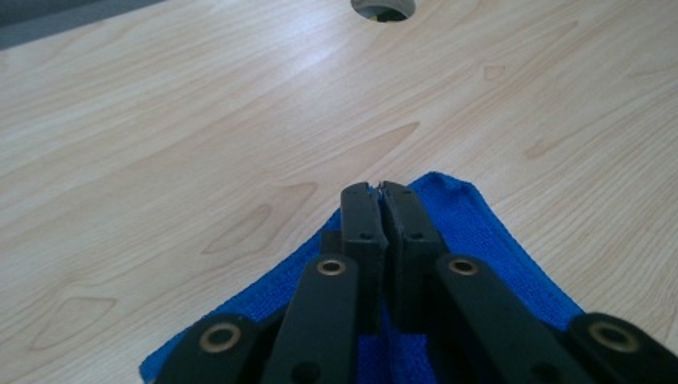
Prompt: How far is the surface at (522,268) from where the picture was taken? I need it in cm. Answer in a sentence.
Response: Along the camera's viewing axis, the surface at (522,268) is 14.1 cm out.

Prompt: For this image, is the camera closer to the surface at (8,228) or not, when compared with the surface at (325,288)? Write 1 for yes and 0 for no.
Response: 0

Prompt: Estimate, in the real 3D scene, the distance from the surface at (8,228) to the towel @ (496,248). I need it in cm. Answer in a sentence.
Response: From the surface at (8,228) to the towel @ (496,248) it is 21.6 cm.

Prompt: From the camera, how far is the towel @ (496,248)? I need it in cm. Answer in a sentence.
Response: The distance between the camera and the towel @ (496,248) comes out to 14.9 cm.

